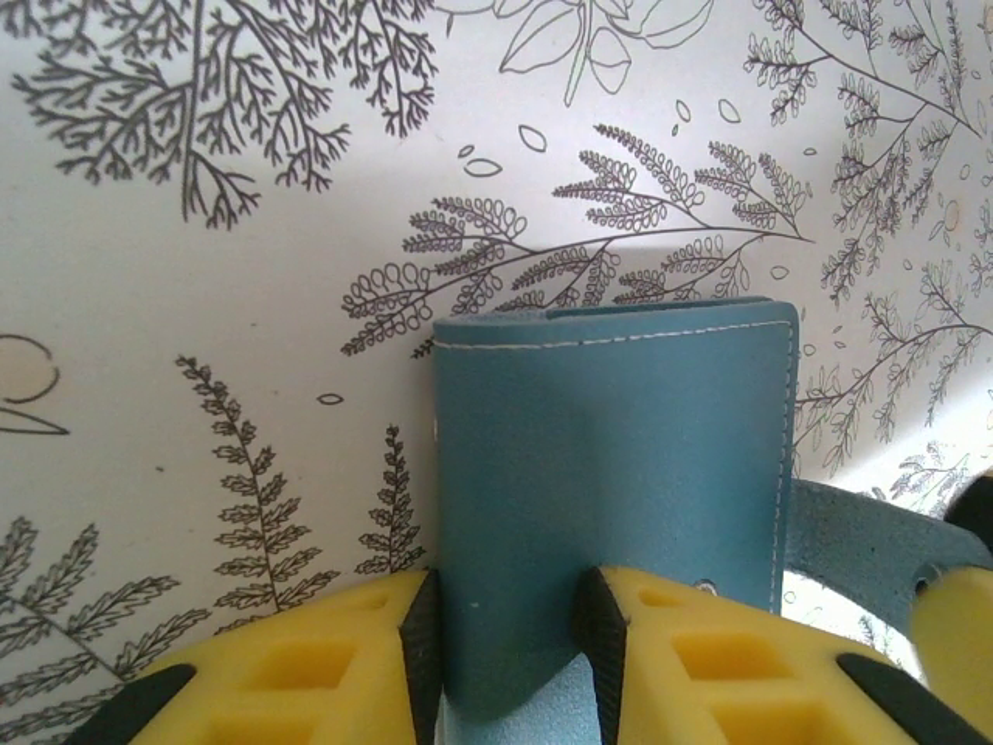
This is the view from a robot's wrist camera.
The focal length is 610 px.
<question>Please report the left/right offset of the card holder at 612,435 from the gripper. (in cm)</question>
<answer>Right: 1.4 centimeters</answer>
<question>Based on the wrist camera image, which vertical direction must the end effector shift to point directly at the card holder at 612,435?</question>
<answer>Up</answer>
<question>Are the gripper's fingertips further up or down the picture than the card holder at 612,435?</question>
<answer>Down</answer>
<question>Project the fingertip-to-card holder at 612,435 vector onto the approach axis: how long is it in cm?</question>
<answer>0.7 centimeters</answer>
